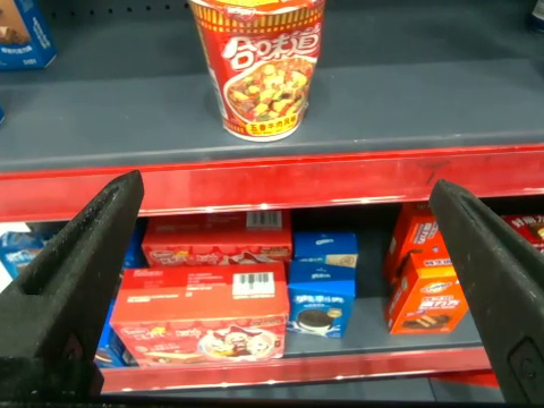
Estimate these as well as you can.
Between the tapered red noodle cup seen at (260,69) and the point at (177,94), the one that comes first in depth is the tapered red noodle cup seen at (260,69).
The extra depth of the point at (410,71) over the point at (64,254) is 28.5 cm.
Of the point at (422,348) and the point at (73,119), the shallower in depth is the point at (73,119).
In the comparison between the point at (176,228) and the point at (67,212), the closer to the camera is the point at (67,212).
